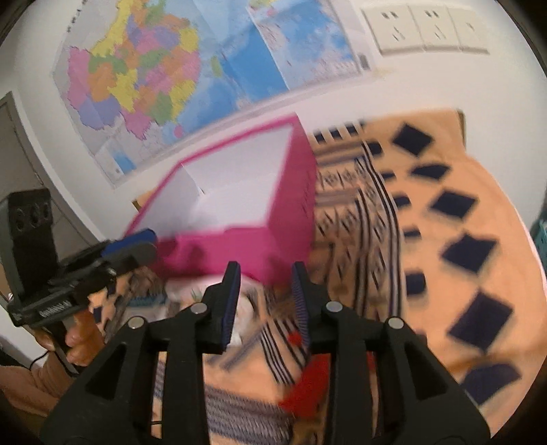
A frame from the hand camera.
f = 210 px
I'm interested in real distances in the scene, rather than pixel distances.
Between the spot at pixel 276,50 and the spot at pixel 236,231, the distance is 12 inches.
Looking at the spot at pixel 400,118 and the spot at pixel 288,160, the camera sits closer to the spot at pixel 288,160.
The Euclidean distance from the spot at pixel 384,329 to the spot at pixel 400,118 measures 14 inches.
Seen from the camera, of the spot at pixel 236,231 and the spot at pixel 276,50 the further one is the spot at pixel 276,50.
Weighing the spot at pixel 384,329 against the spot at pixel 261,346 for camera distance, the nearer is the spot at pixel 384,329.
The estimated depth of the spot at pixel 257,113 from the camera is 15 inches.
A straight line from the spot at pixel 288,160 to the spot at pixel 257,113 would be 8 inches long.
